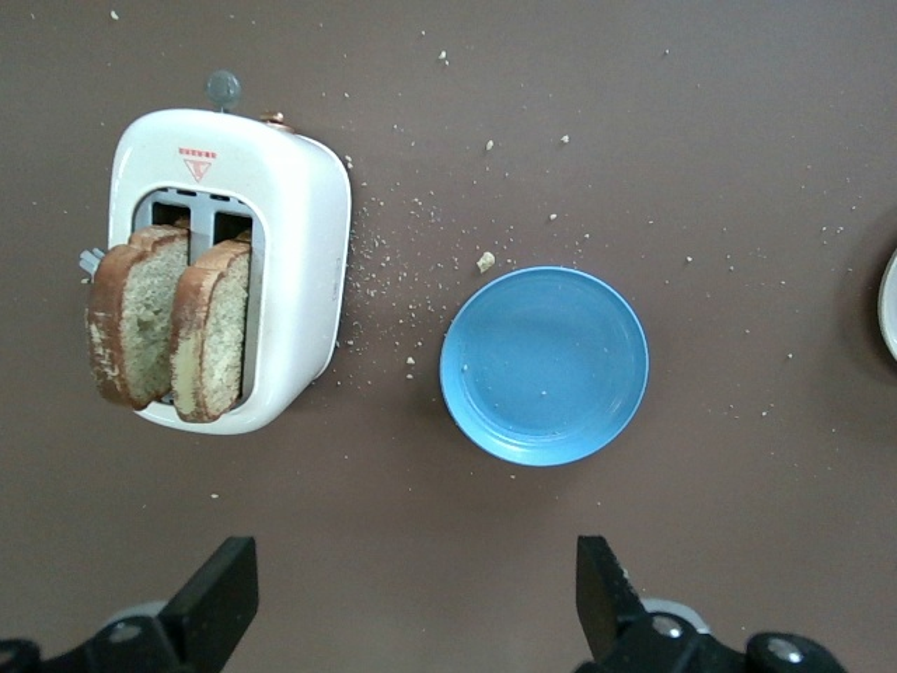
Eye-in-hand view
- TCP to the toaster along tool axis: 19.2 cm
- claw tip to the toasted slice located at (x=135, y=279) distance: 24.4 cm
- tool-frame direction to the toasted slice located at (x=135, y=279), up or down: up
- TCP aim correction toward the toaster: left by 13.0 cm and up by 15.2 cm
